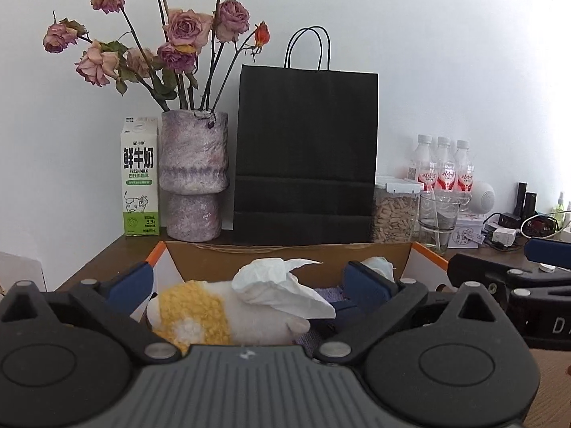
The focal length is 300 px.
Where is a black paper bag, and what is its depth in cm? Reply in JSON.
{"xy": [307, 127], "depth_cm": 51.2}
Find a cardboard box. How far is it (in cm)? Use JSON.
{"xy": [174, 262], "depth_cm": 34.7}
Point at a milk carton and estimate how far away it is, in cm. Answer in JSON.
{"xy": [138, 138], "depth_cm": 53.4}
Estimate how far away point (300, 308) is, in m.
0.203
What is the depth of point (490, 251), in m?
0.470
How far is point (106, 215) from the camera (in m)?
0.661
